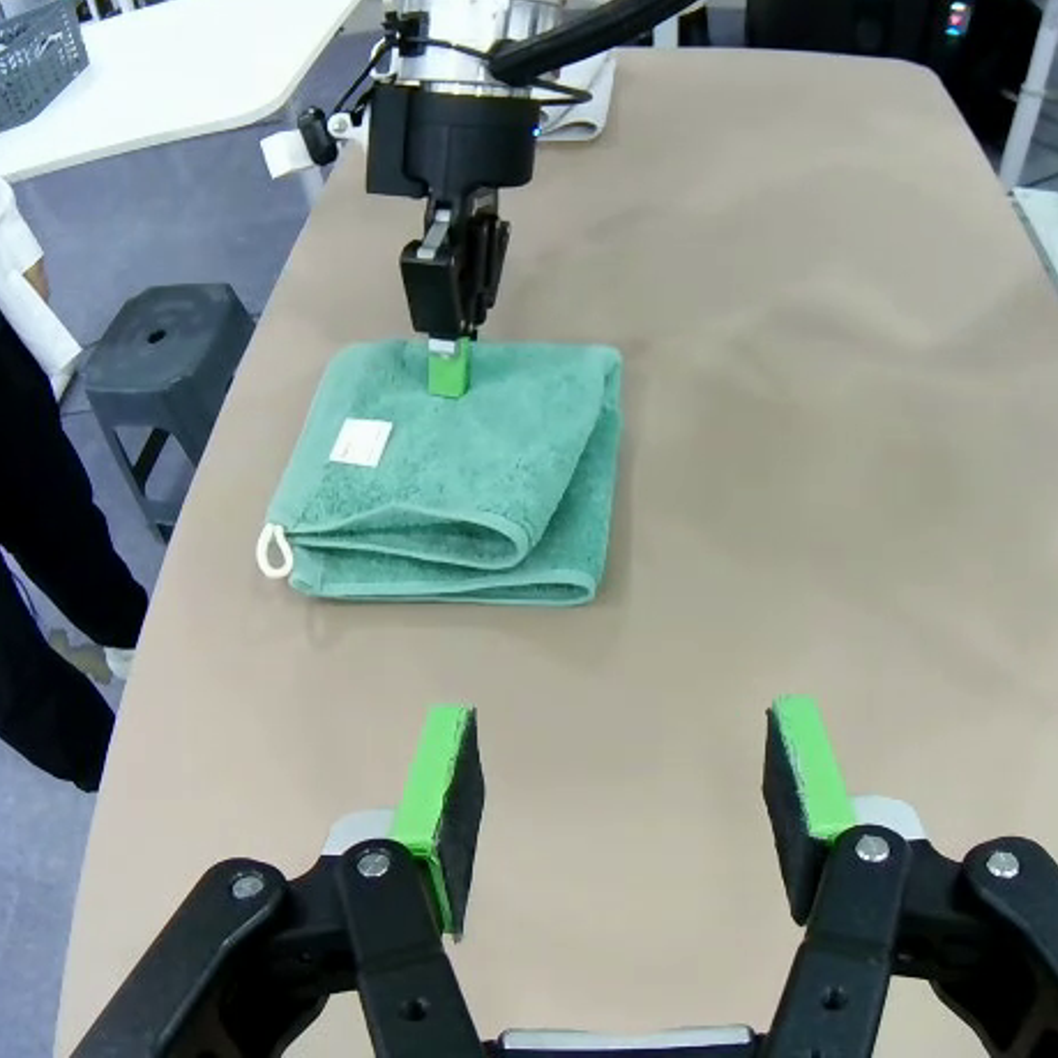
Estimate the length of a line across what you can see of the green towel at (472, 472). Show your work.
Actual size ≈ 19.0 cm
Edges: (289, 466), (614, 477)
Size in pixels = √((614 − 289)² + (477 − 466)²) = 325 px
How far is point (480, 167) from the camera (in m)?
0.41
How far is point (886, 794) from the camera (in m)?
0.36
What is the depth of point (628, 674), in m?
0.41
